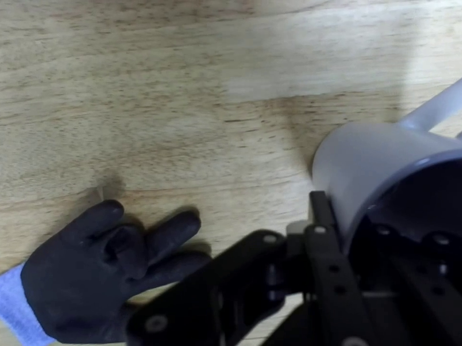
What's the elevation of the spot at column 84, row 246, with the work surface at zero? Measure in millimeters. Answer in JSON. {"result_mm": 20}
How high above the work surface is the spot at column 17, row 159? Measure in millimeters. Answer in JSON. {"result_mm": 0}
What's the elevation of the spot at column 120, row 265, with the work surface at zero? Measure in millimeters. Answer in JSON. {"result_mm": 17}
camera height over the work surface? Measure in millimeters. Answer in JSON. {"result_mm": 239}
